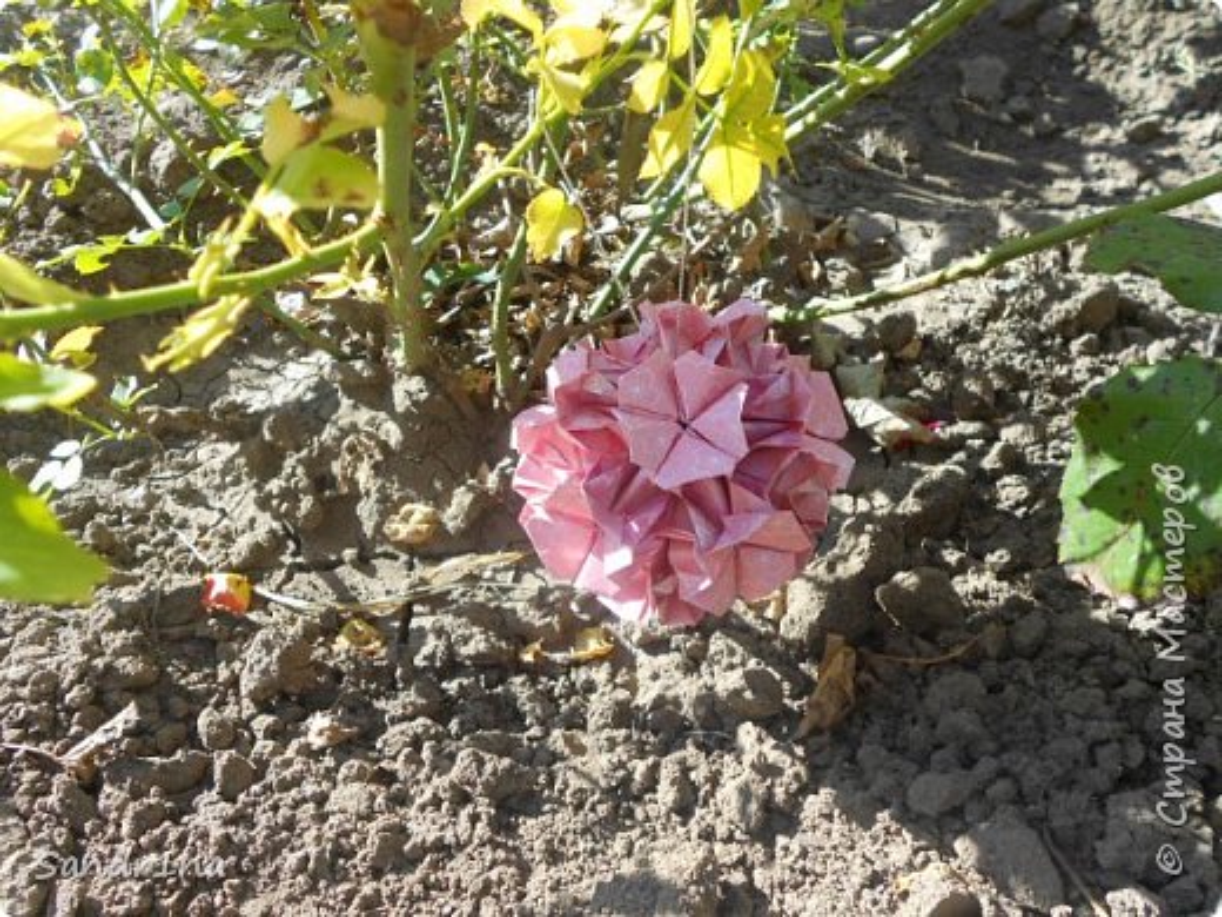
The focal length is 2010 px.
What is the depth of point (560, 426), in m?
0.537
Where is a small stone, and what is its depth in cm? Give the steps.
Pixel: (1014, 859)
Endpoints: (976, 826), (1061, 901)
Size in the image = sqrt((1061 - 976)^2 + (901 - 826)^2) = 113 px
True size: about 3.2 cm
Depth = focal length * true size / size in the image = 2010 * 3.2 / 113 = 56.9 cm
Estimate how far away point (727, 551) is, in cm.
53.2
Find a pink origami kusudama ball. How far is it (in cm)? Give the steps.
Pixel: (680, 464)
Endpoints: (532, 539), (833, 389)
Size in the image = sqrt((833 - 532)^2 + (539 - 389)^2) = 336 px
True size: about 8.9 cm
Depth = focal length * true size / size in the image = 2010 * 8.9 / 336 = 53.2 cm
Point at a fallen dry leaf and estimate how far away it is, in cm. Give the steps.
Pixel: (576, 652)
Endpoints: (518, 657), (614, 640)
Size in the image = sqrt((614 - 518)^2 + (657 - 640)^2) = 97 px
True size: about 3.1 cm
Depth = focal length * true size / size in the image = 2010 * 3.1 / 97 = 64.2 cm
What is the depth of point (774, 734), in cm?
61.6
